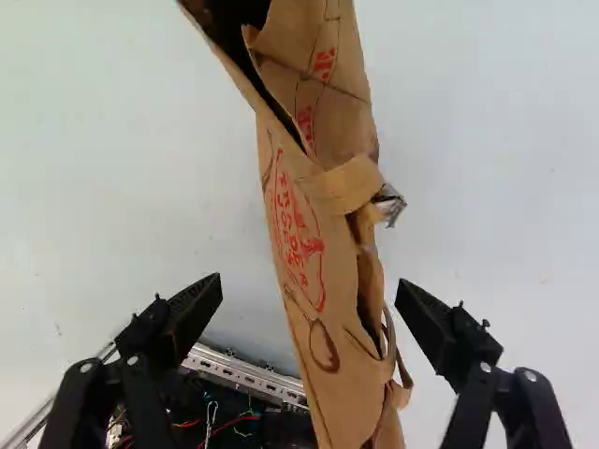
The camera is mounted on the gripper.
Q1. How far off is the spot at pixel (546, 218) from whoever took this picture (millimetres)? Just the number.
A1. 417

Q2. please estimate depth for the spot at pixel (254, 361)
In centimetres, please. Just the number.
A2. 57.0

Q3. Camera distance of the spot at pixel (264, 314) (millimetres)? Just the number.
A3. 525

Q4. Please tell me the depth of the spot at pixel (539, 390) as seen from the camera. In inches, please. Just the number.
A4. 3.6

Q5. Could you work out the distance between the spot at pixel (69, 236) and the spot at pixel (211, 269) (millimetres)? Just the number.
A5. 326

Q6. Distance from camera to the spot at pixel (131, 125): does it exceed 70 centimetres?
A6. no

